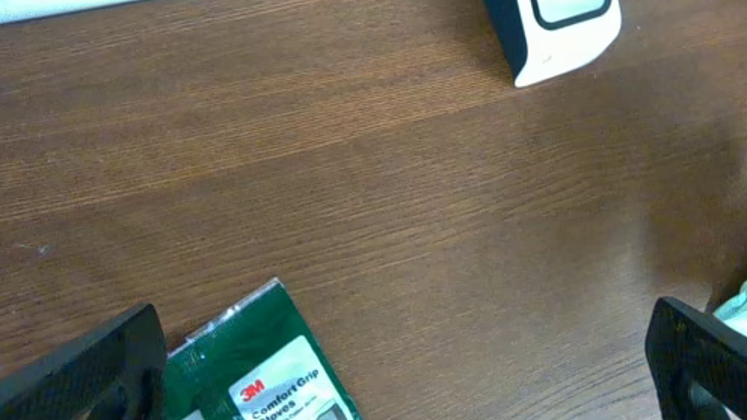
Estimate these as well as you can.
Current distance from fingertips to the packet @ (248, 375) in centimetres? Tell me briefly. The separation between the fingertips and the packet @ (248, 375) measures 29.1 centimetres.
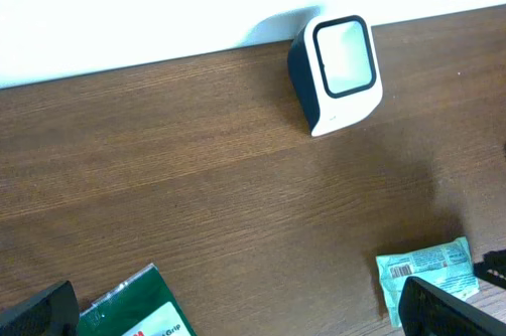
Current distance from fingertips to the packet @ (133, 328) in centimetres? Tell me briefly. The separation between the fingertips and the packet @ (133, 328) measures 29.1 centimetres.
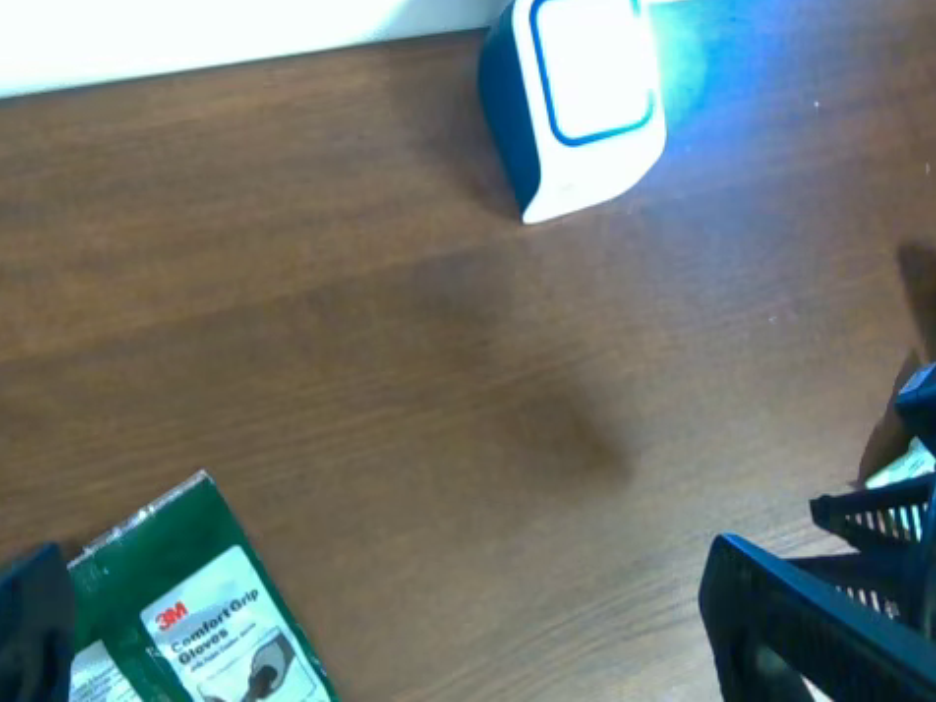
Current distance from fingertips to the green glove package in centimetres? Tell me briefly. The separation between the fingertips and the green glove package measures 28.1 centimetres.
